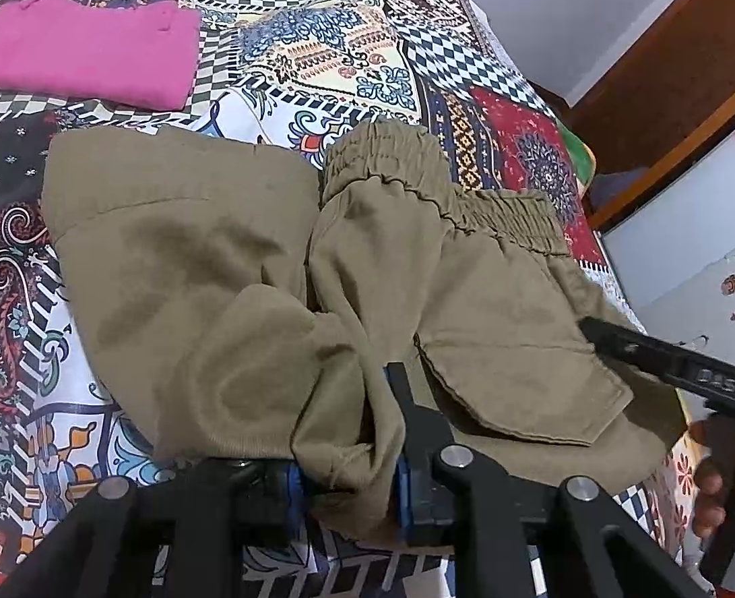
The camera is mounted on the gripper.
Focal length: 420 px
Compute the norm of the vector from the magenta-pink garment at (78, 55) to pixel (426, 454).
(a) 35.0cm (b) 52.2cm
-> a
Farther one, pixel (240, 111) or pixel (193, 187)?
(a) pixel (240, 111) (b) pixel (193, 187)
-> a
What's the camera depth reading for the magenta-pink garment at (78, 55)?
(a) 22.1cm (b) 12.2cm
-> a
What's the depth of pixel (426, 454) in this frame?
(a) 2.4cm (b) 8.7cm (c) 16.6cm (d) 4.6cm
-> b
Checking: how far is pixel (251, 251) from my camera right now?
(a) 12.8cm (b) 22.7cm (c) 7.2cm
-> a
